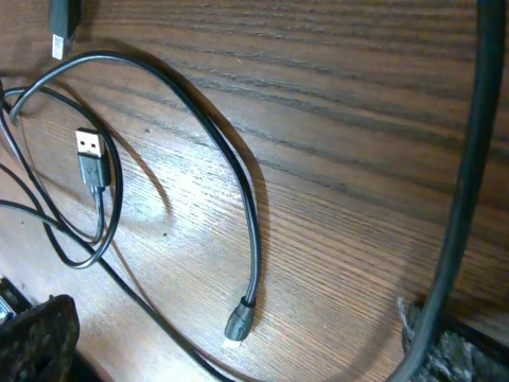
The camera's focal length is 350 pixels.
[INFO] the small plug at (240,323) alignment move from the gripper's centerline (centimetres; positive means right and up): [0, -4]
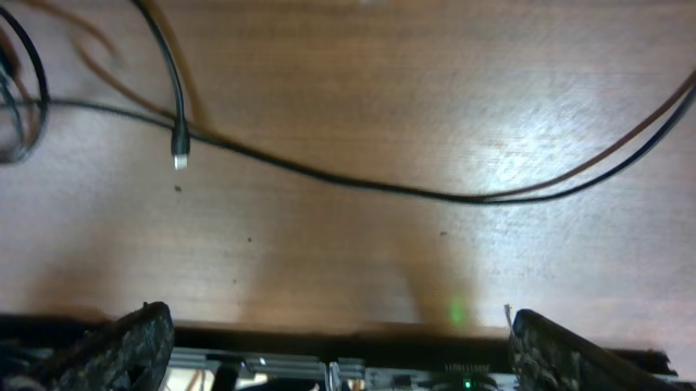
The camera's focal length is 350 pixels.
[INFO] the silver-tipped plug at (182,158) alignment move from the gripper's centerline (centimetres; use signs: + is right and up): [-10, 0]
